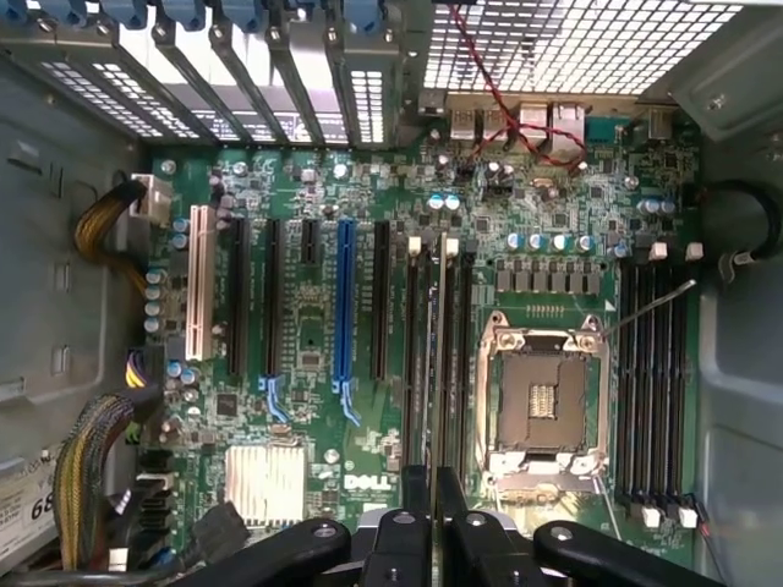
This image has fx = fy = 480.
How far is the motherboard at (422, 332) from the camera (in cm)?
27.8
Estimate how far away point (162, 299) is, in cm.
27.6
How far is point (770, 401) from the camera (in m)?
0.229
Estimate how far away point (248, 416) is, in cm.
28.0
